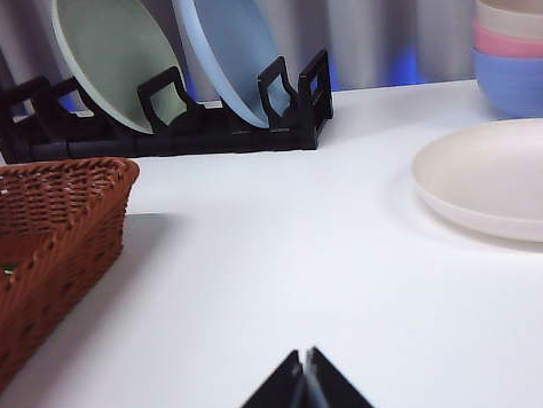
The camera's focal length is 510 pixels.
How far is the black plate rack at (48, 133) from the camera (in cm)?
60.0
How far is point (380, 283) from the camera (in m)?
0.341
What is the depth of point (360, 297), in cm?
33.1
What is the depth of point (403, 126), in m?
0.592
